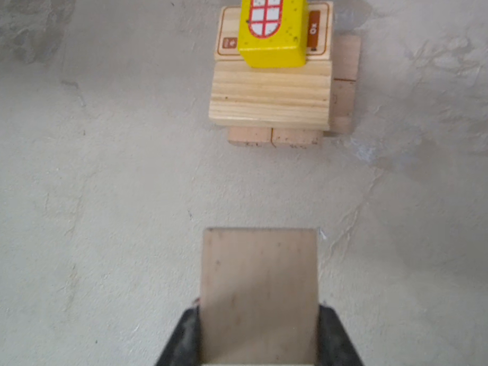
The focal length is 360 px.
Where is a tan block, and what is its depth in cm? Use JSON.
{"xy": [258, 271], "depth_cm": 8.9}
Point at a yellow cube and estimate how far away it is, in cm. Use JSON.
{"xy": [275, 8], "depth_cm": 16.0}
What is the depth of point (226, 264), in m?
0.090
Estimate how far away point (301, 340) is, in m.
0.086
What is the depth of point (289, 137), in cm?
18.0
